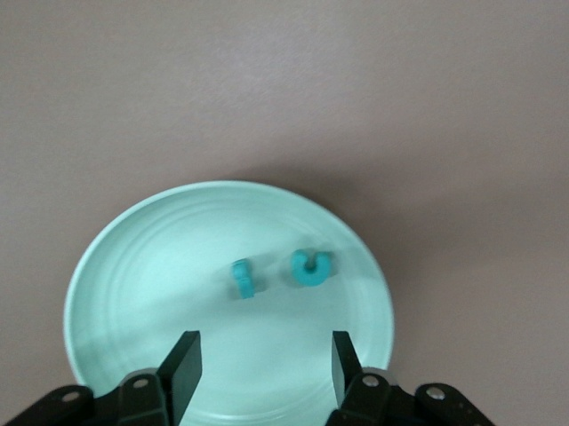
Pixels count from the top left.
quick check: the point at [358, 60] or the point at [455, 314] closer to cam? point at [358, 60]
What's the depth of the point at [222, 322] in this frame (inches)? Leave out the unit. 9
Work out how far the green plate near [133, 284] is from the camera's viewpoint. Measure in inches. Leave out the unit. 9
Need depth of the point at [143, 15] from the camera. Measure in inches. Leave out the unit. 7
